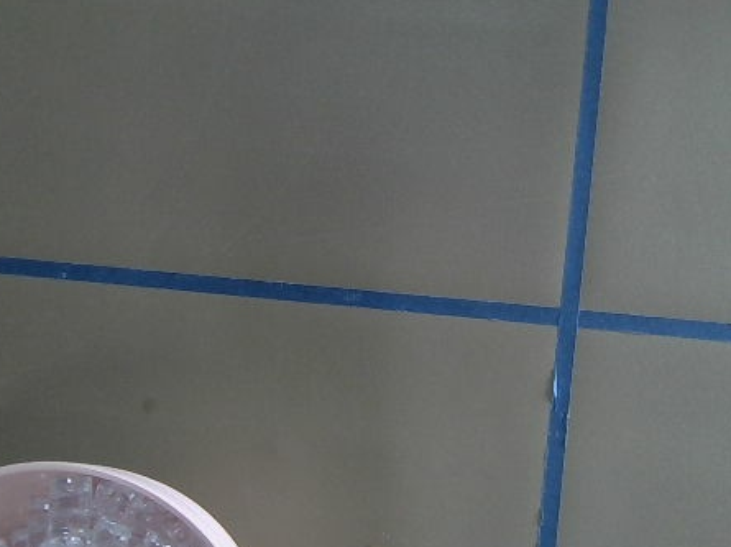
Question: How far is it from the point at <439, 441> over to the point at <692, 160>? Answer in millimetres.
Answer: 210

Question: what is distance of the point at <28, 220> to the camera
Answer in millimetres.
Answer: 457

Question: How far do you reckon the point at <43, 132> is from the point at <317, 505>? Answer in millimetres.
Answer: 270

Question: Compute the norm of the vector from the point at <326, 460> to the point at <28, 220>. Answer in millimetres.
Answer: 224

